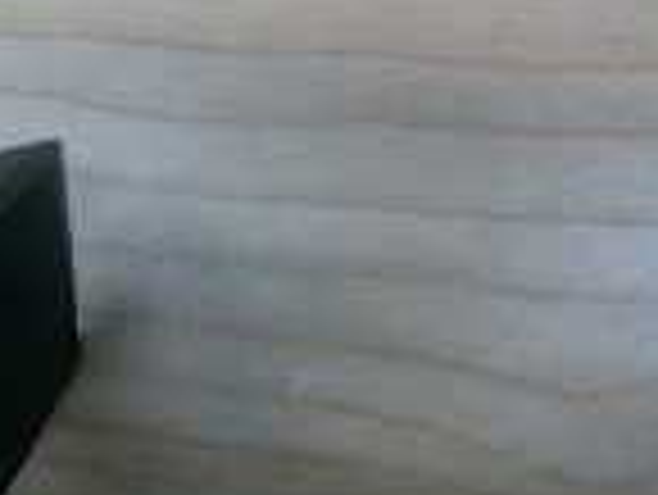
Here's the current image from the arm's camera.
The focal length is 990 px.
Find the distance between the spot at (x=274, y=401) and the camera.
10.0 centimetres
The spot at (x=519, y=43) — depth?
11.6 centimetres
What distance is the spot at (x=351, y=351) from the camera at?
10.1 centimetres
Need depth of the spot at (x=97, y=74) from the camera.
11.6 centimetres
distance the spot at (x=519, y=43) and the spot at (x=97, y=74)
5.0 centimetres
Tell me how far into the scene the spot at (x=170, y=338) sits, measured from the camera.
10.3 centimetres
